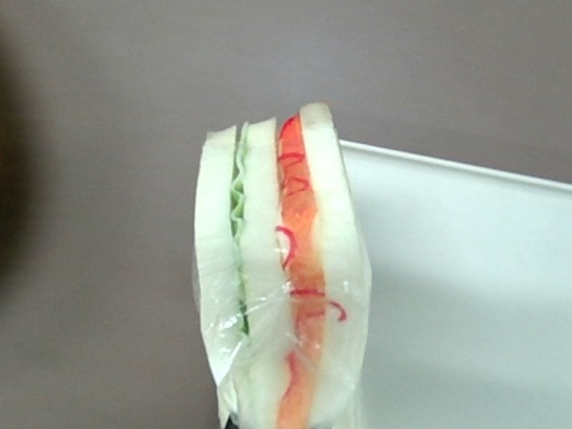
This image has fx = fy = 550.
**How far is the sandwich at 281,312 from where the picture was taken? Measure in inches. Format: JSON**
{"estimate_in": 5.5}

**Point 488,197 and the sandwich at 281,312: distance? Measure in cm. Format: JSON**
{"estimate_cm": 24.1}

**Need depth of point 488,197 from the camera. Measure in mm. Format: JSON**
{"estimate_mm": 340}

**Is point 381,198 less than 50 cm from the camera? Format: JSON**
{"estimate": true}

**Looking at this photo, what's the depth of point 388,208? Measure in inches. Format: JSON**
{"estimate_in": 13.7}

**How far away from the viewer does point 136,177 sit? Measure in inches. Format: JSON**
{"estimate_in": 14.3}

